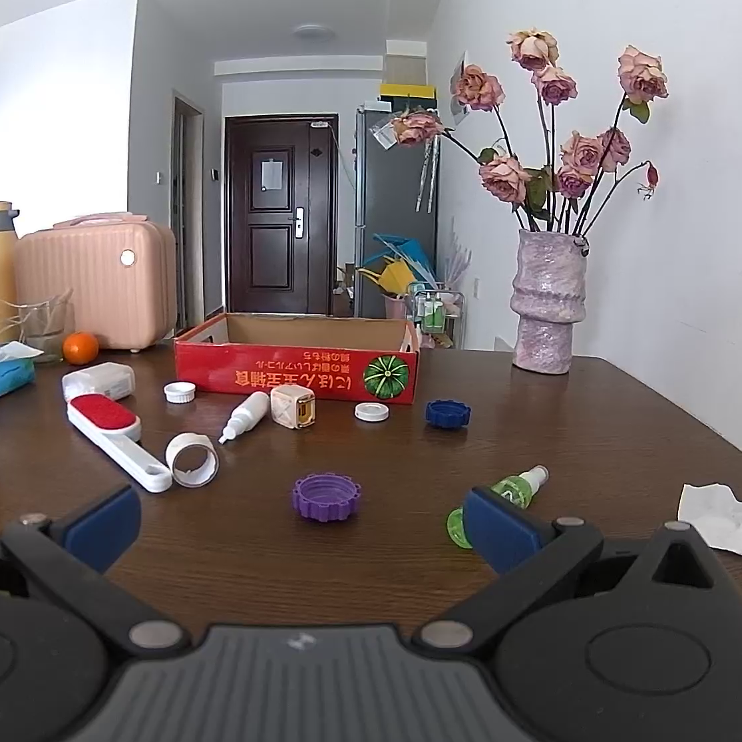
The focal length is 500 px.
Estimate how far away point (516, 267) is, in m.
1.564
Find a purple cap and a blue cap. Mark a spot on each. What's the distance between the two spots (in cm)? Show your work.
Purple cap: pixel (321, 497), depth ≈ 39.0 cm
Blue cap: pixel (443, 413), depth ≈ 57.7 cm
Difference in the image plane ≈ 16.1 cm
Depth difference = 57.7 - 39.0 = 18.7 cm
Distance = sqrt(difference in the image plane^2 + depth difference^2) = sqrt(16.1^2 + 18.7^2) = 24.7 cm
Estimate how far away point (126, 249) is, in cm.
80.2
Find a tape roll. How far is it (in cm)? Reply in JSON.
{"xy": [199, 476], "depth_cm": 43.8}
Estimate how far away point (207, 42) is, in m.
3.685
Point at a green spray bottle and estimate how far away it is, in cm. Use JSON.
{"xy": [521, 485], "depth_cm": 37.4}
